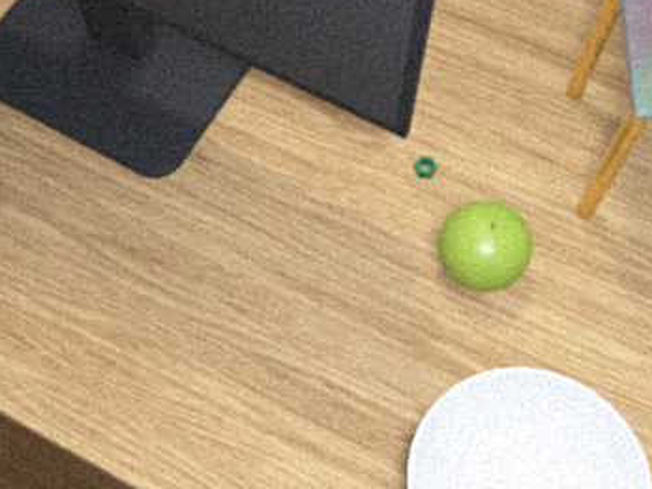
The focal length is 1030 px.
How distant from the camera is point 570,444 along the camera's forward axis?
750mm

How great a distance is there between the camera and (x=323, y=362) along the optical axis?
2.560 feet

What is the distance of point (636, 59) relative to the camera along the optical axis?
0.703 m

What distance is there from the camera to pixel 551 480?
29.31 inches

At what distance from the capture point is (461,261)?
76.4 cm

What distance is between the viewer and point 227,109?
34.37 inches

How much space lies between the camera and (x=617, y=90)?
890 millimetres

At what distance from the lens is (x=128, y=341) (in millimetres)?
782
